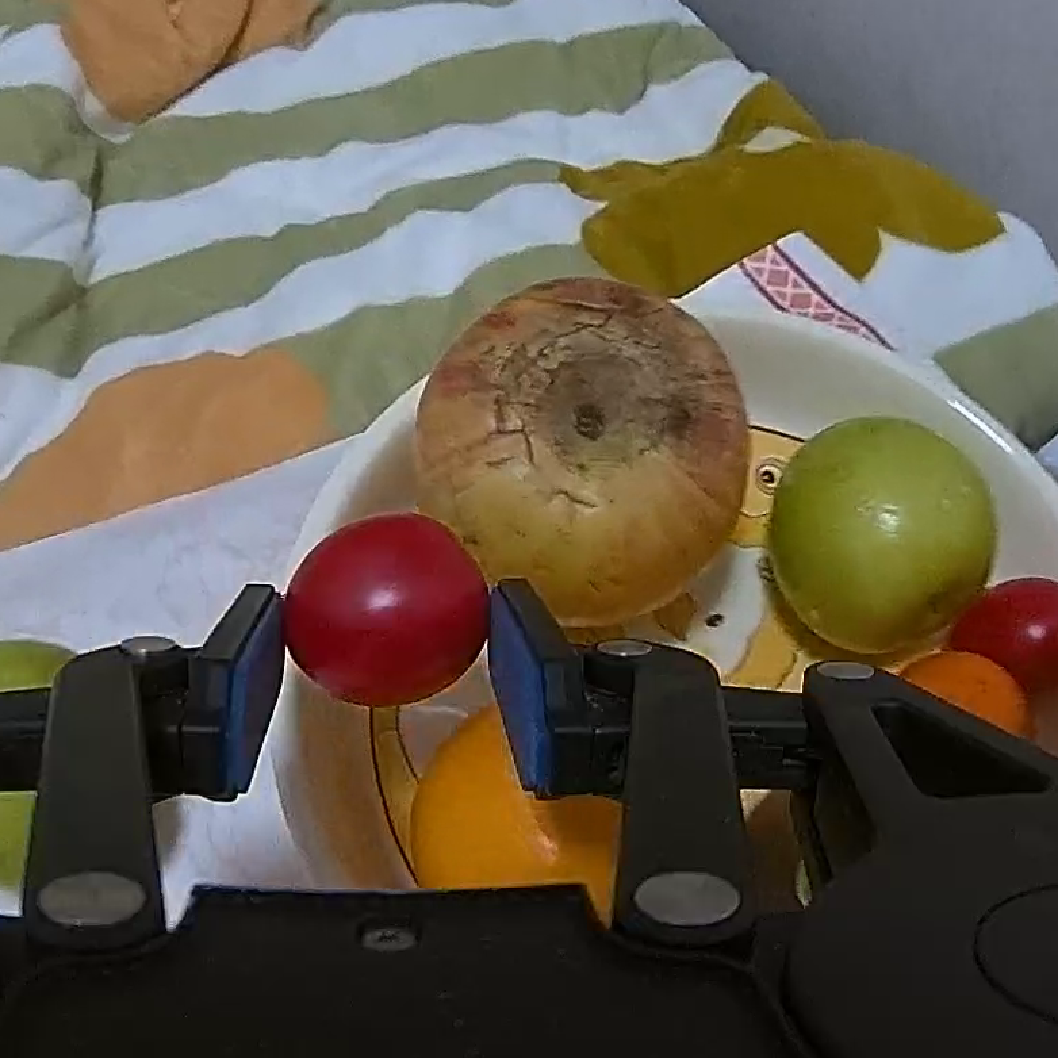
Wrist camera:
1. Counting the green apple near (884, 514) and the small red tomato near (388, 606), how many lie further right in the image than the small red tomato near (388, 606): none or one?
One.
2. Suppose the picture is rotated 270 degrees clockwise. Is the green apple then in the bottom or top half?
Top.
